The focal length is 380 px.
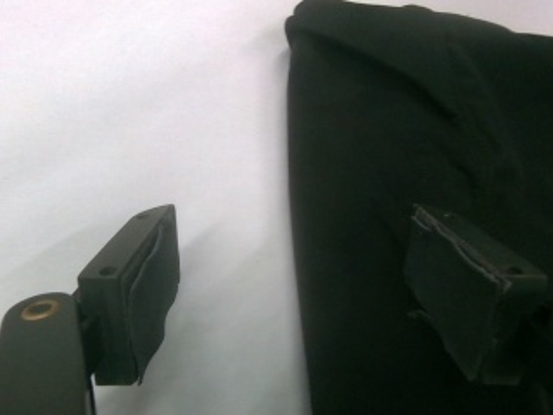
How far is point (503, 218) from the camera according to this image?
16.6 centimetres

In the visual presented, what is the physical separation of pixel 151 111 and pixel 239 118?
0.110ft

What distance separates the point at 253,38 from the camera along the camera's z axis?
0.555 feet

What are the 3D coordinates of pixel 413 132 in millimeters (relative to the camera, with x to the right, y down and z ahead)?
(64, -35, 179)

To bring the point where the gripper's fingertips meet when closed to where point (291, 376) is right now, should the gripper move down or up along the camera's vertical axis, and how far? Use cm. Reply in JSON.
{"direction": "down", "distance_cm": 4.0}

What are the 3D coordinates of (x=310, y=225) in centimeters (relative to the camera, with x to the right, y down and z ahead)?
(1.1, 0.6, 12.4)

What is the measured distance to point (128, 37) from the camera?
0.154m

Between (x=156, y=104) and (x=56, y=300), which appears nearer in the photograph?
(x=56, y=300)

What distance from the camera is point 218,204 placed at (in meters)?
0.126

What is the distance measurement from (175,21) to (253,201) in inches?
3.75

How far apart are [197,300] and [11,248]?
57 millimetres

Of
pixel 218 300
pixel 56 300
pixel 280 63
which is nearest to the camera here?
pixel 56 300

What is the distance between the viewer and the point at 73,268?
0.348 ft

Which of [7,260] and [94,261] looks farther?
[7,260]

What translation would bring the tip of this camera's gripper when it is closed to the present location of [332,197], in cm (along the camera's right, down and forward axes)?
(1.7, -1.1, 2.5)

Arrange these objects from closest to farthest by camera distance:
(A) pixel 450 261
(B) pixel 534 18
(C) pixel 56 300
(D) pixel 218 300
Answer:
(C) pixel 56 300
(A) pixel 450 261
(D) pixel 218 300
(B) pixel 534 18

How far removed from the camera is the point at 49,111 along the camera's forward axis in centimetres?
12.9

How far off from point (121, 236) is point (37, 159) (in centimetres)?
6.7

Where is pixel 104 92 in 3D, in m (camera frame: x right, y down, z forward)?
(-0.065, -0.044, 0.138)

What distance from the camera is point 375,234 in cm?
13.3

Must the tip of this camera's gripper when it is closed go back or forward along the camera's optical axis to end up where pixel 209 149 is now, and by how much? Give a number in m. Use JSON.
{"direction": "forward", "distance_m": 0.022}

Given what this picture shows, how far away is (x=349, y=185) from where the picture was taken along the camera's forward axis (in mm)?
148

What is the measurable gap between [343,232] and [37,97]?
0.391ft

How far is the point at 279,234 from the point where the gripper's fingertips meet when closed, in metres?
0.012

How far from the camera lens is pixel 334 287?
10.7 cm

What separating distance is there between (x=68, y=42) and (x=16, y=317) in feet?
0.421

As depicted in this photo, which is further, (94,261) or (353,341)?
(353,341)
